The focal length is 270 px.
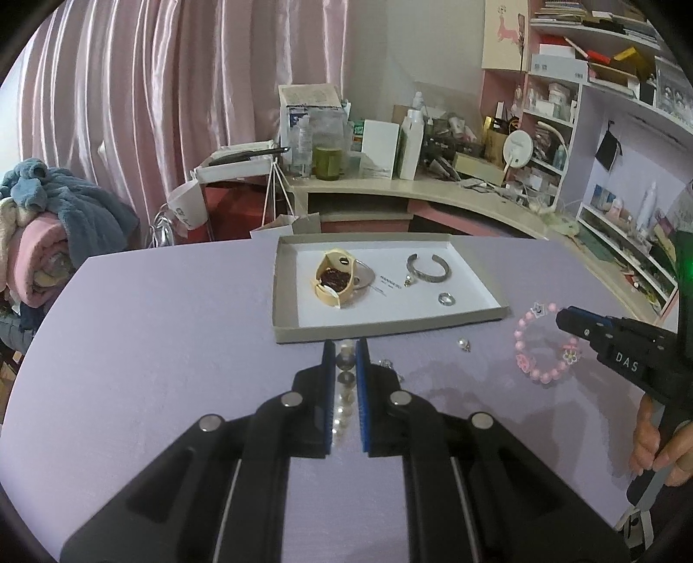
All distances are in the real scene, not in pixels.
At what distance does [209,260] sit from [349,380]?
13.93 inches

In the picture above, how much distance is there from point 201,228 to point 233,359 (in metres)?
0.555

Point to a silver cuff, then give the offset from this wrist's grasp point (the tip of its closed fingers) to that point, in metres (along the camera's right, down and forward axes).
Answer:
[429, 269], offset (0.132, -0.056, 0.272)

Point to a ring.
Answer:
(446, 298)

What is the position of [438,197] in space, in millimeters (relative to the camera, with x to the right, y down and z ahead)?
(284, -258, 743)

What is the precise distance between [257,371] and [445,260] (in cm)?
33.9

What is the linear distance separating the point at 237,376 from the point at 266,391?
0.035 meters

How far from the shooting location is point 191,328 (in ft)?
0.909

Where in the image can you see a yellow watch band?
(349, 292)

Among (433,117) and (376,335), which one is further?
(433,117)

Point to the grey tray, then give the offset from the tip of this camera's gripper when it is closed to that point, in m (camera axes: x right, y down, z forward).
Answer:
(381, 331), offset (0.040, 0.019, 0.155)

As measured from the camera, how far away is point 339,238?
41.9 centimetres

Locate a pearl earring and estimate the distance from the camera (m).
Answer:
(408, 282), 0.367 m

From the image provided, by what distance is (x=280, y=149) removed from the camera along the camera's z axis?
2.069ft

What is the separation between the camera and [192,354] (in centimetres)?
25.0

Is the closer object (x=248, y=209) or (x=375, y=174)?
(x=248, y=209)

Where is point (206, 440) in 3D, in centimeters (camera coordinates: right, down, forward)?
(-3.8, 4.3, 5.6)

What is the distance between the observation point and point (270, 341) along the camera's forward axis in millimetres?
276

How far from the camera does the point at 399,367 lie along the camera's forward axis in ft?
0.857

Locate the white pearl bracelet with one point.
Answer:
(342, 416)

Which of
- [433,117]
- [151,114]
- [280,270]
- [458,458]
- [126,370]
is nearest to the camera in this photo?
[458,458]

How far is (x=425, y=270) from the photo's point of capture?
1.303 feet

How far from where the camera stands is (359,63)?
2.606 ft
